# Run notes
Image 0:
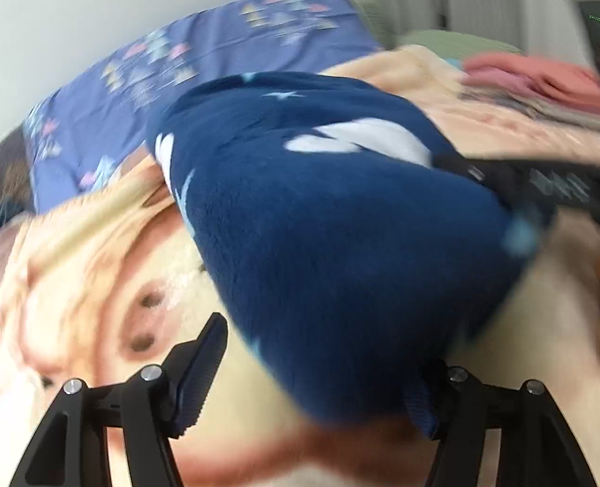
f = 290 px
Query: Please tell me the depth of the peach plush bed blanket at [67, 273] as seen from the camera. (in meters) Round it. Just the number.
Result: 0.26
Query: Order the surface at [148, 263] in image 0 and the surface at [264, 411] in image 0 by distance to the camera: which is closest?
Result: surface at [264, 411] in image 0
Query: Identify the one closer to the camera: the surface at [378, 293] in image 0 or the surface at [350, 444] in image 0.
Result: surface at [378, 293] in image 0
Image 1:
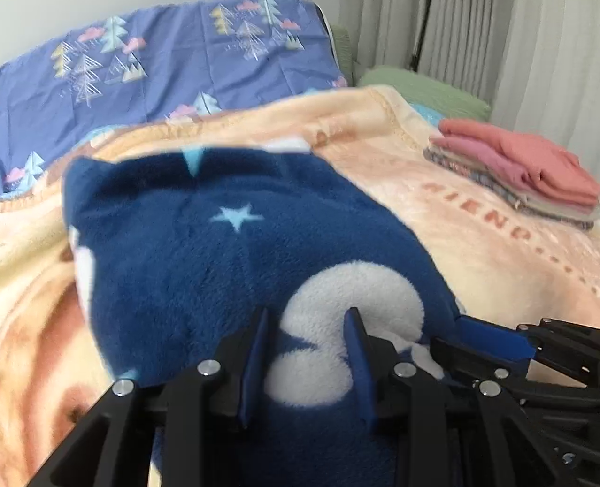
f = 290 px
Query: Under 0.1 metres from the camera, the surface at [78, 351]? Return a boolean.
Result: false
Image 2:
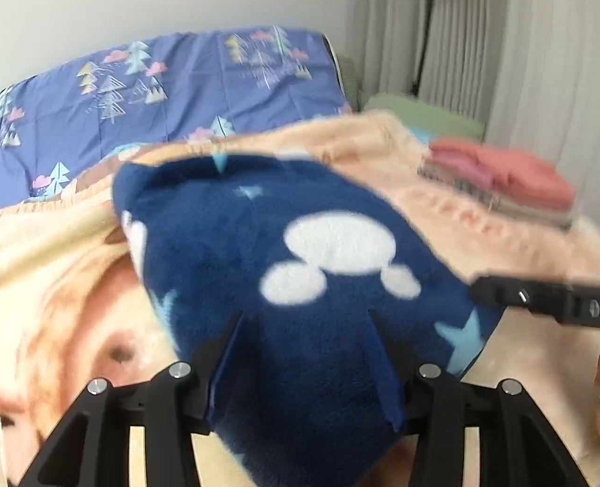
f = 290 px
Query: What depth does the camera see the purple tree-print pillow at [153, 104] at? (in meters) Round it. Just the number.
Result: 0.82
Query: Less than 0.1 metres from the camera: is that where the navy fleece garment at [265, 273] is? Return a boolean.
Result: false
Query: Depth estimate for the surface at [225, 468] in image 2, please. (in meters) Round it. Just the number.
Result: 0.13
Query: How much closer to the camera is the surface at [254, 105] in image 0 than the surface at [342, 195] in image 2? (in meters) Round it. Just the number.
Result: 0.05
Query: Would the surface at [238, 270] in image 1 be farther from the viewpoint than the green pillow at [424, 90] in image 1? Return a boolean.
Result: false
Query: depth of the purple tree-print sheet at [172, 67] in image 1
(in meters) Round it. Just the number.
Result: 0.75
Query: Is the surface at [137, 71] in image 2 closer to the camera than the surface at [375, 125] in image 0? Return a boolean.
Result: false
